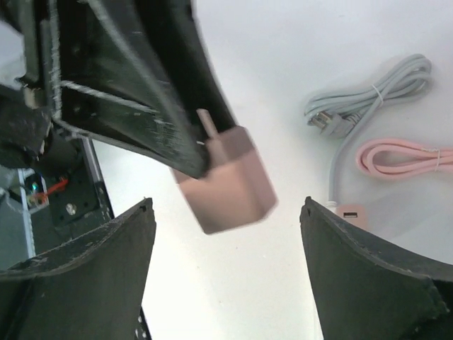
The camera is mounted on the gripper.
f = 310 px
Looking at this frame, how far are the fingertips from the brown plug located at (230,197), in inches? Around 0.2 in to the brown plug located at (230,197).
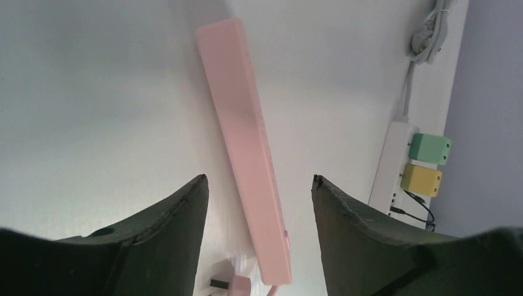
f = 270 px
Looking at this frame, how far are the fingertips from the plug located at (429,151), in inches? Around 13.6 in to the plug located at (429,151).
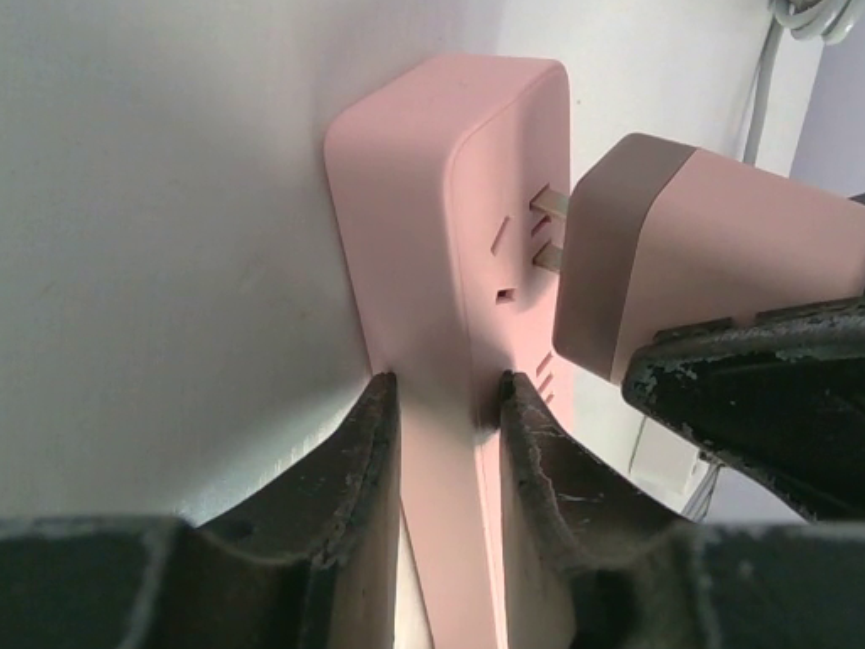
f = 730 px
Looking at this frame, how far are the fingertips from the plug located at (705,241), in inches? Around 2.4 in to the plug located at (705,241).
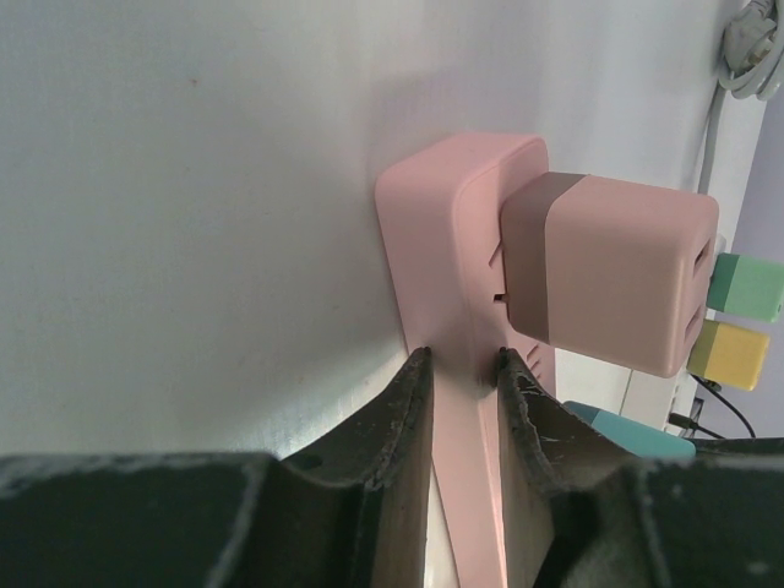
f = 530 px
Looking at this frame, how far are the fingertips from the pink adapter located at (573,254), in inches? Around 1.9 in to the pink adapter located at (573,254).
